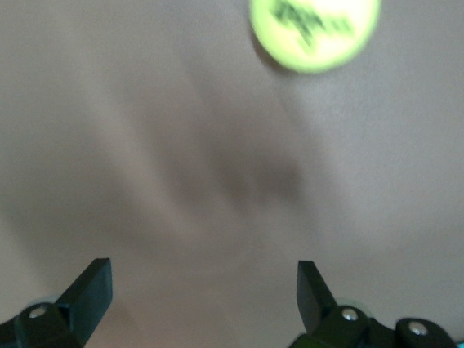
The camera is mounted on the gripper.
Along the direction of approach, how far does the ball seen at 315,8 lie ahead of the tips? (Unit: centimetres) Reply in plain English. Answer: To be level with the ball seen at 315,8, the gripper must still advance 2.9cm.
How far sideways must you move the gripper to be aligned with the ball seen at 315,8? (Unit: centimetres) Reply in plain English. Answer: The side-to-side move that centers the gripper on the ball seen at 315,8 is 6.0cm right.
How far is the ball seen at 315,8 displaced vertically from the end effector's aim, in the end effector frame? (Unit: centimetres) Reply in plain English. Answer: In the eye-in-hand camera, the up/down gap between the gripper's aim and the ball seen at 315,8 is 13.9cm up.
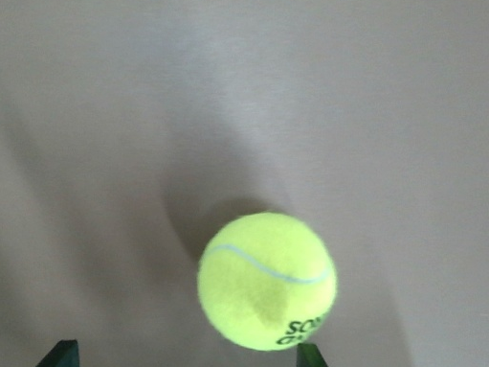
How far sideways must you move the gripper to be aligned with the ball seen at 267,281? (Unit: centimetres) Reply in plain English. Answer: The side-to-side move that centers the gripper on the ball seen at 267,281 is 3.3cm right.
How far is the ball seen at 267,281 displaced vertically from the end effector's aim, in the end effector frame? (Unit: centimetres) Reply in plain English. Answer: In the eye-in-hand camera, the up/down gap between the gripper's aim and the ball seen at 267,281 is 3.3cm up.
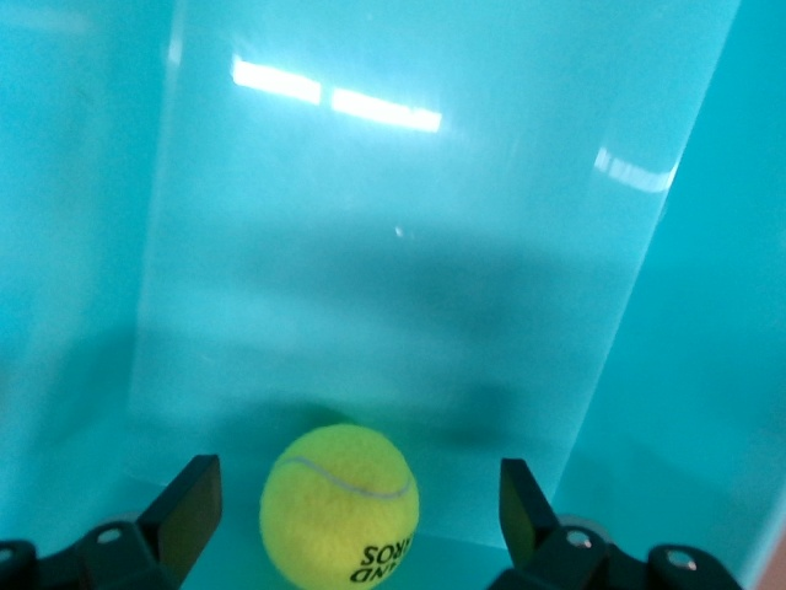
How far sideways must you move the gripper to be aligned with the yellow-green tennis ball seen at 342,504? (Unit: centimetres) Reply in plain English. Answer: The side-to-side move that centers the gripper on the yellow-green tennis ball seen at 342,504 is 1.0cm left.
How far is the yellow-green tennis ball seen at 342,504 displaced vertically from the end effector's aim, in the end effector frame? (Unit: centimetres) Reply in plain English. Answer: In the eye-in-hand camera, the up/down gap between the gripper's aim and the yellow-green tennis ball seen at 342,504 is 2.3cm down.
